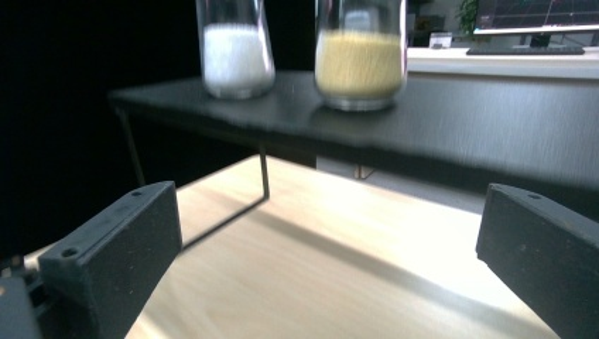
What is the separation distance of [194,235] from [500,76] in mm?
1362

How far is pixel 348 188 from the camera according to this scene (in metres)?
0.537

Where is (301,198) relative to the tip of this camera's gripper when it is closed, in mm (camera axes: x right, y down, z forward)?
(-3, 38, 401)

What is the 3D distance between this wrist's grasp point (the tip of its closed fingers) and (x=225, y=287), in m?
0.274

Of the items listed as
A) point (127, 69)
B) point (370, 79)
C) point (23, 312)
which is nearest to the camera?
point (23, 312)

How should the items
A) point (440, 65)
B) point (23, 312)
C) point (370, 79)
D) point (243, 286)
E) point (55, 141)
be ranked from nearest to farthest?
point (23, 312) < point (370, 79) < point (243, 286) < point (55, 141) < point (440, 65)

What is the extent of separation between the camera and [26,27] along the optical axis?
48.9 cm

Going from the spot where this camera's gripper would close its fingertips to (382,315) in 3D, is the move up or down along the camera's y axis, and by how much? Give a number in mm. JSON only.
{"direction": "down", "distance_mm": 134}

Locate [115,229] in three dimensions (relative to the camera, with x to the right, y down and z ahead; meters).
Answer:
(-0.039, 0.012, 0.065)

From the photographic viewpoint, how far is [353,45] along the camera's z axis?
23.1 centimetres

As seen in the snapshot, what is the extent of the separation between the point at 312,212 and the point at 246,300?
18.3 centimetres

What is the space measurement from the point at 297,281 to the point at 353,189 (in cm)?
23.1

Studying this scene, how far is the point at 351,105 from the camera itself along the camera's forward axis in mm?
245

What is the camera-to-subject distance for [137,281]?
71mm

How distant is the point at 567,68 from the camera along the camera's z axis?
1084mm

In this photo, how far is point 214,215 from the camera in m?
0.474

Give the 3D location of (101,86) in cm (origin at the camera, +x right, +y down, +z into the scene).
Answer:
(-38.7, -16.5, 59.8)

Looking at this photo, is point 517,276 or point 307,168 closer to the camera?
point 517,276

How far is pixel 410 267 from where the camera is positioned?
355 millimetres

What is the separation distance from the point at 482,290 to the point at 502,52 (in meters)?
1.387

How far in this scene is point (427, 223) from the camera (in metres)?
0.430

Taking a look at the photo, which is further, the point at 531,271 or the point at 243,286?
the point at 243,286

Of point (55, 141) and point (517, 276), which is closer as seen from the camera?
point (517, 276)

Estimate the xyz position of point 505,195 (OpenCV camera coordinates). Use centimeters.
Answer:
(5.5, 0.7, 8.2)

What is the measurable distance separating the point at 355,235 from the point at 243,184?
0.241 meters

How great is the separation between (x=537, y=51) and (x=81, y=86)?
5.248 ft

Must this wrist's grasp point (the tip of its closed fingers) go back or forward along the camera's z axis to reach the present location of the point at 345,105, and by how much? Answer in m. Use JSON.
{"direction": "forward", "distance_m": 0.134}
